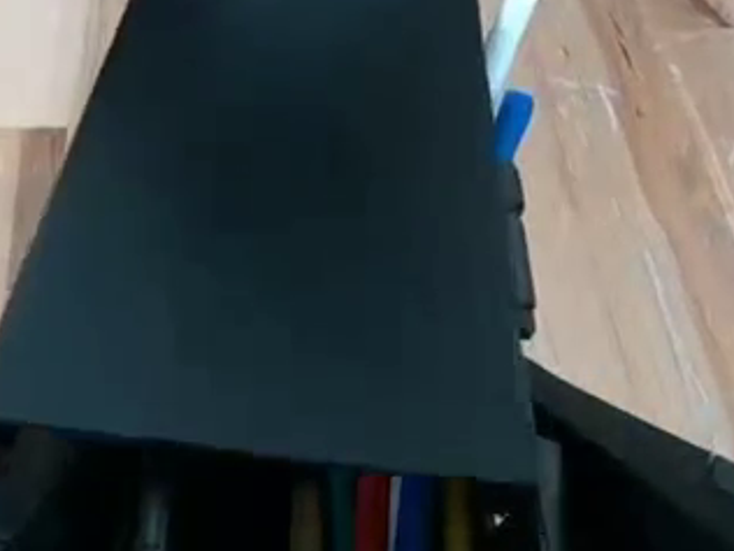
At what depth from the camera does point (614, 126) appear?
0.560ft

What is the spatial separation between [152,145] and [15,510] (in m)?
0.043

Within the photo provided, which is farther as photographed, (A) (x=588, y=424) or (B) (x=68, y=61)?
(B) (x=68, y=61)

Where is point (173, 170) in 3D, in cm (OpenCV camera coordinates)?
(-2.2, -1.2, 8.2)

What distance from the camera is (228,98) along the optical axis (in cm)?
8.9

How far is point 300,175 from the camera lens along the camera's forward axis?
0.084m

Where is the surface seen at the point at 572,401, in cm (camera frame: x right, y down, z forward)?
(2.4, 1.5, 9.5)

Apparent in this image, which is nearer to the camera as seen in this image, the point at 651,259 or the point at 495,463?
the point at 495,463

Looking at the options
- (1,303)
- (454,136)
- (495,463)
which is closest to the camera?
(495,463)

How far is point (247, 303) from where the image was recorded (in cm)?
7.3

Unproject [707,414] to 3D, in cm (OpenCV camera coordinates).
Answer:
(5.7, 2.4, 13.7)

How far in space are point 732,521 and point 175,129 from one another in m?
0.067

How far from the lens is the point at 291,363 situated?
70 mm

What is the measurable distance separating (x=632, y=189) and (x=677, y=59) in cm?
4.3

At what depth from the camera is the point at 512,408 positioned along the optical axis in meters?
0.072

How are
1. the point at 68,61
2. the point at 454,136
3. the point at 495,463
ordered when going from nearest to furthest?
the point at 495,463 → the point at 454,136 → the point at 68,61

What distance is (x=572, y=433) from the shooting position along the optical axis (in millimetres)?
87

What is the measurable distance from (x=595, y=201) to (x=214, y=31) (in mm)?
92

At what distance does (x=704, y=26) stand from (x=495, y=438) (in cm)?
15.8

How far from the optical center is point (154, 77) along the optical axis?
9.0 centimetres

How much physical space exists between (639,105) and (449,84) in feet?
0.308

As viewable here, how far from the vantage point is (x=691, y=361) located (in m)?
0.142

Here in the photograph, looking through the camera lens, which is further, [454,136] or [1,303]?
[1,303]
